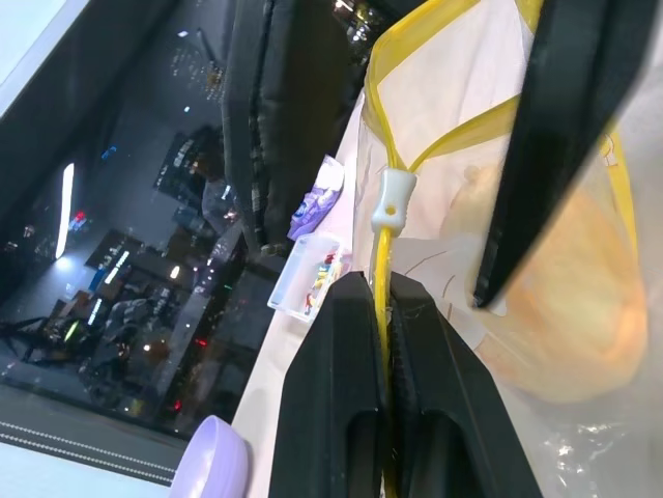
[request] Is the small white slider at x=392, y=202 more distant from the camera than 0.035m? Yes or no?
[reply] yes
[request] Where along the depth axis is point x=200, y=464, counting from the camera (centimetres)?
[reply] 42.2cm.
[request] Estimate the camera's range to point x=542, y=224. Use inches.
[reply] Around 2.9in.
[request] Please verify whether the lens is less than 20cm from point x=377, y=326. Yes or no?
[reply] yes
